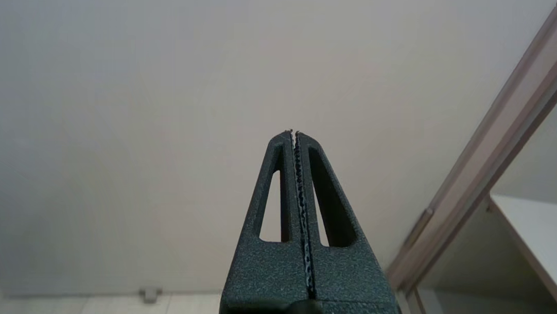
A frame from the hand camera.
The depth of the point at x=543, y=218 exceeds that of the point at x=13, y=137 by 90 millimeters.
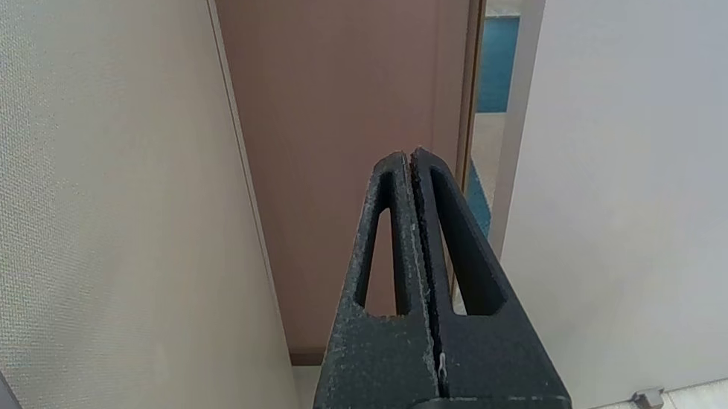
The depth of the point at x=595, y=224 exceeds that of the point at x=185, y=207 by 208 millimeters.
